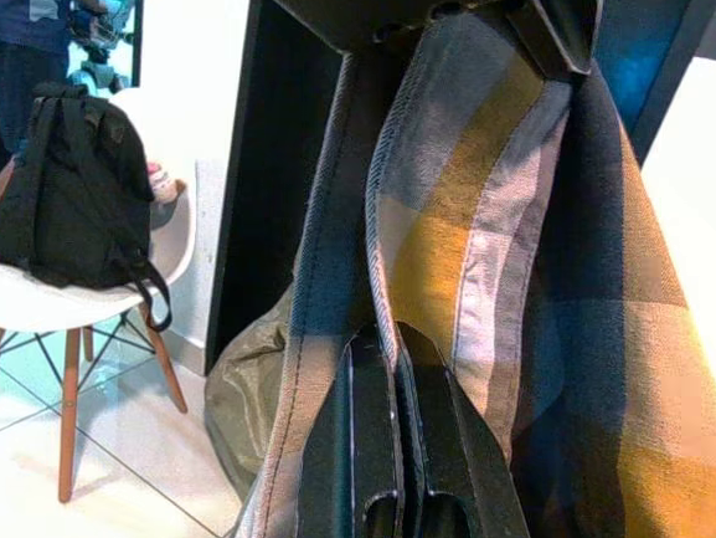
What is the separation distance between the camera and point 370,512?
0.065 meters

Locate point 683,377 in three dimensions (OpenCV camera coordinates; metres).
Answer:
(0.066, 0.022, 0.103)

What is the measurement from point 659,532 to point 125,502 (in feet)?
3.702

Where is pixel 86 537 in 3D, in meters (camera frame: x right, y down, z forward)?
(-0.511, 0.504, 0.917)

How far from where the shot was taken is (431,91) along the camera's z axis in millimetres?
97

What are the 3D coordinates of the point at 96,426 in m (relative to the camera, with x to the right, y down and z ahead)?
(-0.622, 0.374, 1.160)

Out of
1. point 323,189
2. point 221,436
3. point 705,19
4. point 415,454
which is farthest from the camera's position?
point 221,436

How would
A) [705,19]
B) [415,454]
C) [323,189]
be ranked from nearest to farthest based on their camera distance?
1. [415,454]
2. [323,189]
3. [705,19]

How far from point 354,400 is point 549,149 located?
0.244 ft

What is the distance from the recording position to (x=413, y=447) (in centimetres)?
7.4

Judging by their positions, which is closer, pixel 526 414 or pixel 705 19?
pixel 526 414

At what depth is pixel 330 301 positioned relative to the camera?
0.328ft

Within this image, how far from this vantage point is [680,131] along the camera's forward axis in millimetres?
798

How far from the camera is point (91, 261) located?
3.047 ft

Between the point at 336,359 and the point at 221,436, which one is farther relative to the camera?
the point at 221,436

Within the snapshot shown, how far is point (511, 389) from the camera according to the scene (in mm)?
115

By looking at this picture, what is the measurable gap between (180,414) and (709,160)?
1223 millimetres

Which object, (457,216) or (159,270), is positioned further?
(159,270)

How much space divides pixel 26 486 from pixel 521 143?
48.04 inches

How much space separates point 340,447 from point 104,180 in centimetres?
98.2

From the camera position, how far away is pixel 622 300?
0.361 ft

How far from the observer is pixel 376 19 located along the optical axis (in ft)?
0.287

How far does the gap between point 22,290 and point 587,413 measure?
103.9 centimetres
